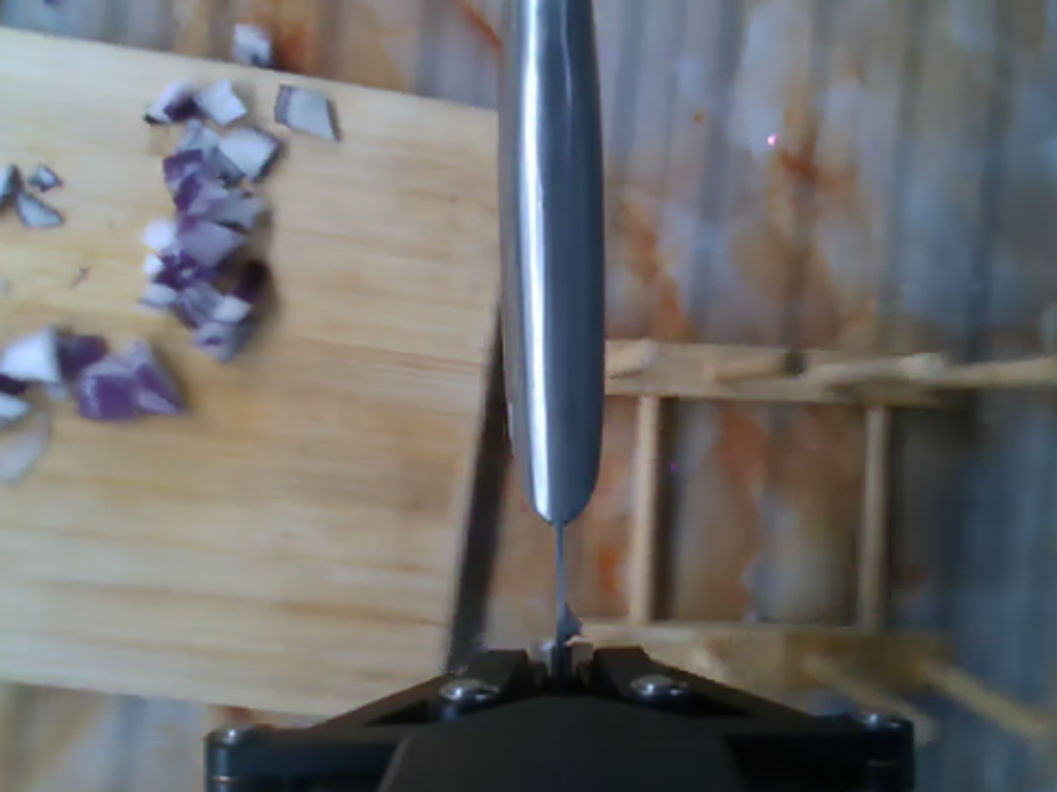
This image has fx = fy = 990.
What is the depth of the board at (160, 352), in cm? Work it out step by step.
Physical span ≈ 23.3 cm
Edge pixels: (124, 690), (192, 61)
Span in pixels = sqrt((192 - 124)^2 + (690 - 61)^2) = 633 px
Depth = focal length * physical span / span in pixels = 990 * 23.3 / 633 = 36.4 cm
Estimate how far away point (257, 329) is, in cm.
37.1
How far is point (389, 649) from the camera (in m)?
0.378
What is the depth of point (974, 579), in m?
0.418
